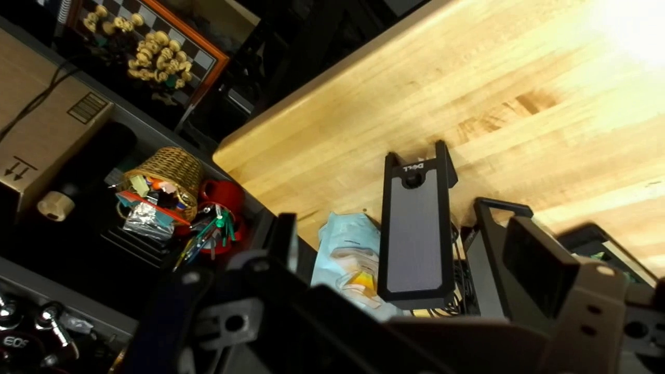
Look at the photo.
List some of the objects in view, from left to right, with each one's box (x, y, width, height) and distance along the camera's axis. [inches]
cardboard box: [0, 30, 114, 194]; 28.6 in
black bottle: [37, 122, 100, 99]; 34.7 in
wicker basket: [118, 147, 85, 74]; 34.3 in
red mug: [200, 180, 45, 37]; 35.9 in
red mug: [201, 216, 47, 39]; 37.4 in
light blue plastic bag: [311, 212, 93, 109]; 19.6 in
black plastic frame: [378, 141, 80, 168]; 11.6 in
black plastic frame: [474, 197, 60, 122]; 16.2 in

